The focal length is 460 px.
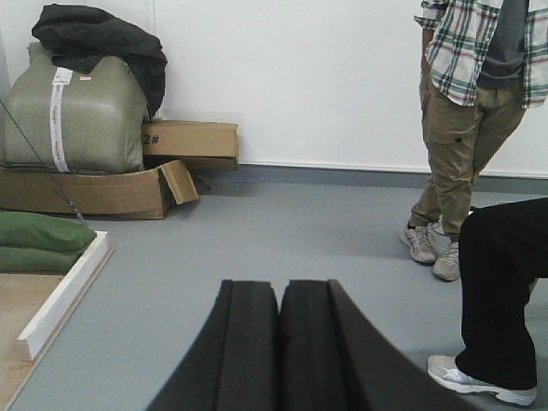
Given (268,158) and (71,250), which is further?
(268,158)

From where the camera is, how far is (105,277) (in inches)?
70.38

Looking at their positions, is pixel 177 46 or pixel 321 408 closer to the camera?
pixel 321 408

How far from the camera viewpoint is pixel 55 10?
219.5cm

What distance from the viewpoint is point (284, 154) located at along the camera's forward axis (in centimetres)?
269.8

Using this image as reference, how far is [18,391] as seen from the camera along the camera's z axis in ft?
4.148

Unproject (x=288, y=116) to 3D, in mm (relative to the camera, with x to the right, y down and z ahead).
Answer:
(82, -503, 2602)

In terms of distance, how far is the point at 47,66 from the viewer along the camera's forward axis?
7.130ft

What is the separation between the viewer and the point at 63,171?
208.6 cm

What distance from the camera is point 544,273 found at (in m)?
1.138

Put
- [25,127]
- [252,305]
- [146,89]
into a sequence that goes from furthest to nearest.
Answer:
[146,89], [25,127], [252,305]

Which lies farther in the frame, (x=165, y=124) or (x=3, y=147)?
(x=165, y=124)

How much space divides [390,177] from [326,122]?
51.6 centimetres

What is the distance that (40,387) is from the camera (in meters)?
1.289

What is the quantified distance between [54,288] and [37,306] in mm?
101

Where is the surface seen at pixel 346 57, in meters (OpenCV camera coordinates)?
(0.387, -0.796, 2.454)

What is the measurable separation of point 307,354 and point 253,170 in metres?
2.657

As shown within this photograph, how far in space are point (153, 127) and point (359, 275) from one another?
1289 mm

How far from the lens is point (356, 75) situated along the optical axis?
2492mm

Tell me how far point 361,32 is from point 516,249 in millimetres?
1637

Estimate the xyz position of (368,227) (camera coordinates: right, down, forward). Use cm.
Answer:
(46.4, 11.0, 226.5)

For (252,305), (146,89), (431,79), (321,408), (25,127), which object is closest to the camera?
(321,408)

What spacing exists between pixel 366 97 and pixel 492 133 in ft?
3.100
